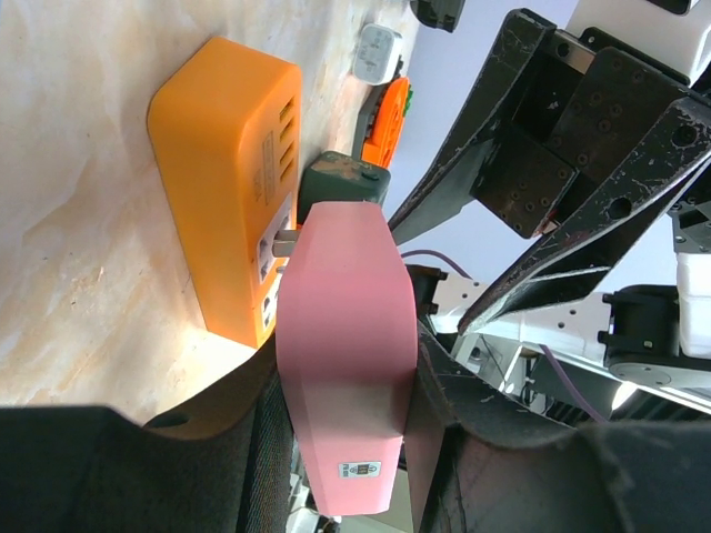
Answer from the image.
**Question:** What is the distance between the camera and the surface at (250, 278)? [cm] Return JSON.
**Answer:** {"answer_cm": 20.7}

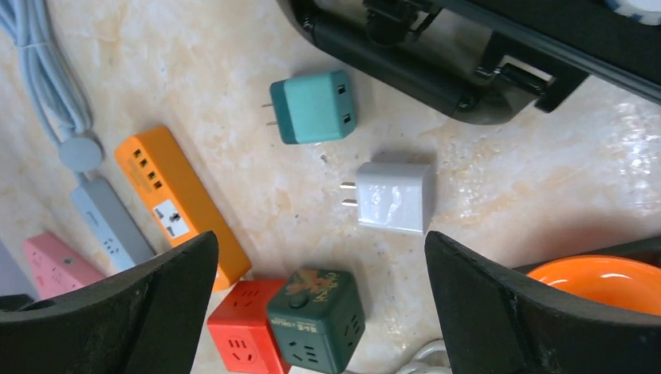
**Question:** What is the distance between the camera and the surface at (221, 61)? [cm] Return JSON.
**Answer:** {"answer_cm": 25.6}

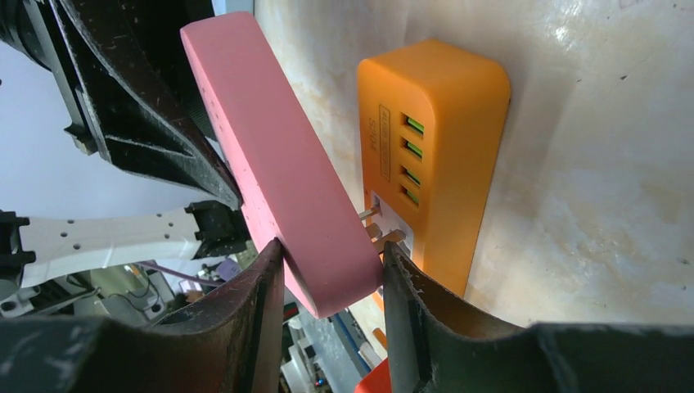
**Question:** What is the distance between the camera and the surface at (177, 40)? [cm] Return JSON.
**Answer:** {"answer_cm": 19.8}

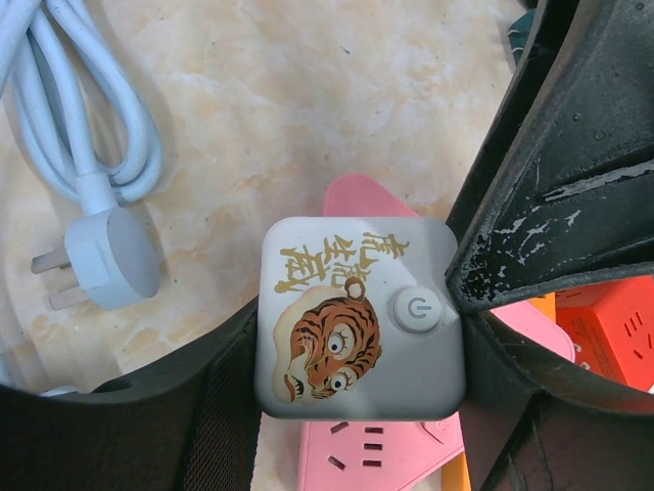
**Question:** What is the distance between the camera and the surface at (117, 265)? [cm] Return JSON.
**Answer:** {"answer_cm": 15.6}

